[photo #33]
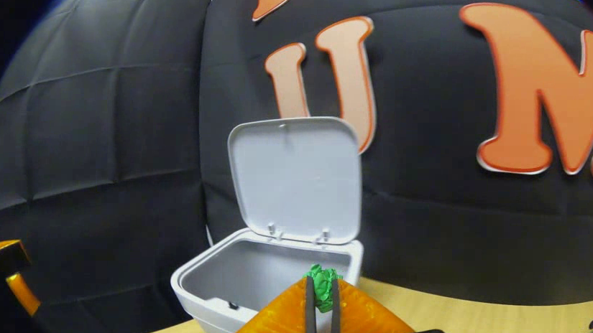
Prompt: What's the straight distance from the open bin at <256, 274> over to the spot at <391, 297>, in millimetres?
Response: 333 mm

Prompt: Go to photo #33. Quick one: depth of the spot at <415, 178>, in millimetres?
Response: 338 mm

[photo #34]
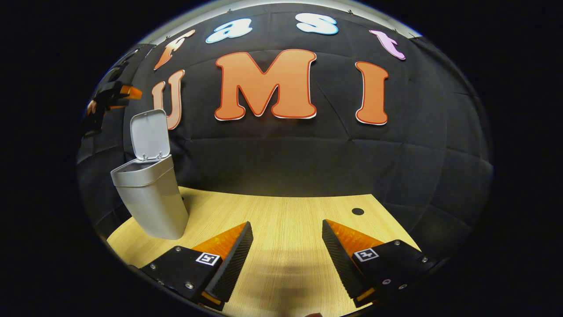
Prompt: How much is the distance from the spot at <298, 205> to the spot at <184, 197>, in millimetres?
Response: 552 mm

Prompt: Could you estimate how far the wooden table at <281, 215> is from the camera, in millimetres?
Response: 472 mm

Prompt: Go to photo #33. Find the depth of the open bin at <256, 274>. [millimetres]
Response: 363 mm

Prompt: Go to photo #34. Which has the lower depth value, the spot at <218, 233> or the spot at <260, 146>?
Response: The spot at <218, 233>

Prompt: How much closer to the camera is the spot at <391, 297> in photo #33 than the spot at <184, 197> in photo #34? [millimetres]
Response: 128 mm

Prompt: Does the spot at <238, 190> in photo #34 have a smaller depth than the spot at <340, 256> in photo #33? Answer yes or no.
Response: No

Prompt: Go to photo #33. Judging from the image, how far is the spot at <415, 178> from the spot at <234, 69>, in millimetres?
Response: 584 mm

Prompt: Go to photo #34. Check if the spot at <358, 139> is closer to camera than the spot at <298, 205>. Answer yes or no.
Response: Yes

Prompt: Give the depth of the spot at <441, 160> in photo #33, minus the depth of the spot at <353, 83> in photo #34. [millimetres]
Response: -71 mm

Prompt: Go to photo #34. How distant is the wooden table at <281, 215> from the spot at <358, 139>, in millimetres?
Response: 420 mm

